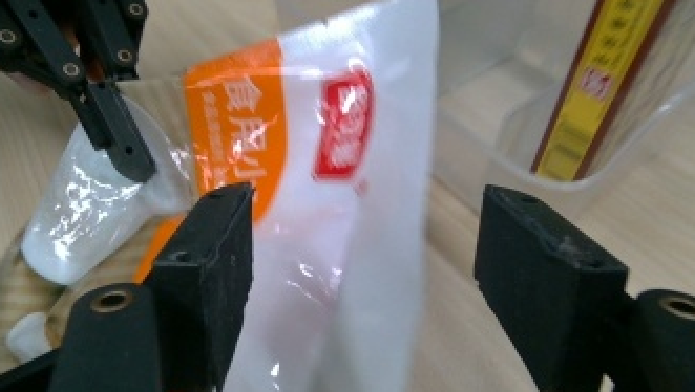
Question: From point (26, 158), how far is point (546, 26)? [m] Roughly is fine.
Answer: about 0.33 m

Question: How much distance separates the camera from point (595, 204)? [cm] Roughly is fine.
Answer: about 24 cm

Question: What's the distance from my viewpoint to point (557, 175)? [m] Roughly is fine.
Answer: about 0.22 m

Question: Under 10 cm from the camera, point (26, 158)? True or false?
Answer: false

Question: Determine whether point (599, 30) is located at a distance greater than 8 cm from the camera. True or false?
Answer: true

